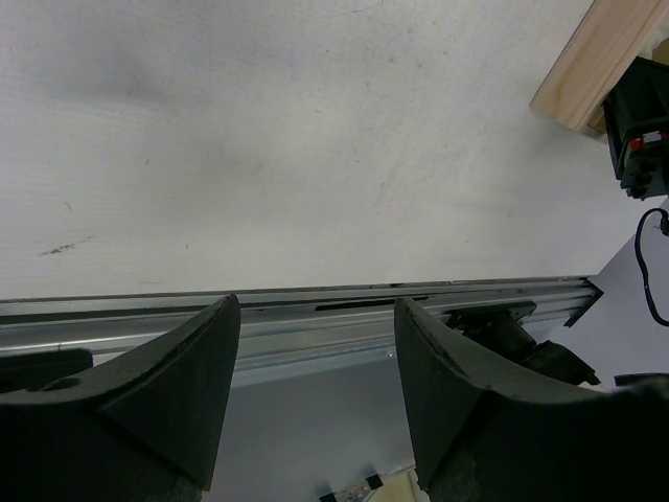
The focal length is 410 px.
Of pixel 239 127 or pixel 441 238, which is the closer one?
pixel 239 127

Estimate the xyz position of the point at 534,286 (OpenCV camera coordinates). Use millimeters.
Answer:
(301, 45, 607)

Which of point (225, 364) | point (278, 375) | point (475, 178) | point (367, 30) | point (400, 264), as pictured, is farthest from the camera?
point (278, 375)

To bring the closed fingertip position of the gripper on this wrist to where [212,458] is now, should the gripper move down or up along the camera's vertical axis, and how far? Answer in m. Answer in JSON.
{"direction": "down", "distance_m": 0.040}

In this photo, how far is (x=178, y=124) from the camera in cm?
22.1

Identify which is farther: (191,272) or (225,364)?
(191,272)

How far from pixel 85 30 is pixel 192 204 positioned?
0.105 meters

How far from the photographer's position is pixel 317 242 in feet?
1.081

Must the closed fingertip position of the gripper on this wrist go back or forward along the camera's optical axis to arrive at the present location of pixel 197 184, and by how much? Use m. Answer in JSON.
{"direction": "forward", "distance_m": 0.099}

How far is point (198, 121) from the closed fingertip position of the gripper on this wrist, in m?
0.137

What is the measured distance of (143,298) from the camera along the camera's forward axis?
0.286 metres

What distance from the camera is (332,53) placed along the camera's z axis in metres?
0.236

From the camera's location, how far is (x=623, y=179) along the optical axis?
12.03 inches

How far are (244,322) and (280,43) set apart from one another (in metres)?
0.225

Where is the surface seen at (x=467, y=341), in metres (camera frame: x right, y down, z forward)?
(0.033, 0.021, 0.099)

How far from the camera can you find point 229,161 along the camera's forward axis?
0.817 feet

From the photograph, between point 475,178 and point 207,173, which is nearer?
point 207,173

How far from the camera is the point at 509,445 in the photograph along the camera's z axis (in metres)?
0.054

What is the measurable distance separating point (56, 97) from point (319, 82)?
135mm

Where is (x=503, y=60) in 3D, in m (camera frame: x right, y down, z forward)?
(0.125, -0.143, 0.298)

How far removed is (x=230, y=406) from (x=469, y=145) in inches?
13.53

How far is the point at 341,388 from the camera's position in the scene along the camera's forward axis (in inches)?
20.63

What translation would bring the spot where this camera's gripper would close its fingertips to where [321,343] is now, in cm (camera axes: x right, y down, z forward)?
(-0.6, 7.5, 28.4)

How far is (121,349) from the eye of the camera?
1.006 feet

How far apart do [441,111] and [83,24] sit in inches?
8.93

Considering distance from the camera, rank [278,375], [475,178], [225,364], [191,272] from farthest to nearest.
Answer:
1. [278,375]
2. [475,178]
3. [191,272]
4. [225,364]

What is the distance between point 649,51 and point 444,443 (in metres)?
0.390
